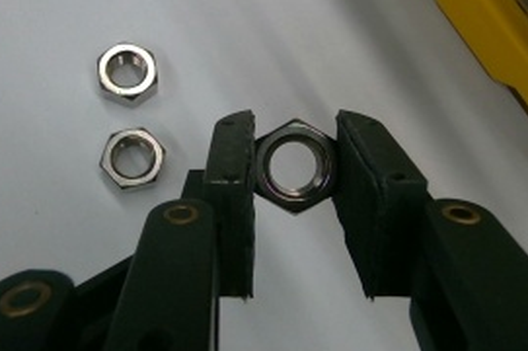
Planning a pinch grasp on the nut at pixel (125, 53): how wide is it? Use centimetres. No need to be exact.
2
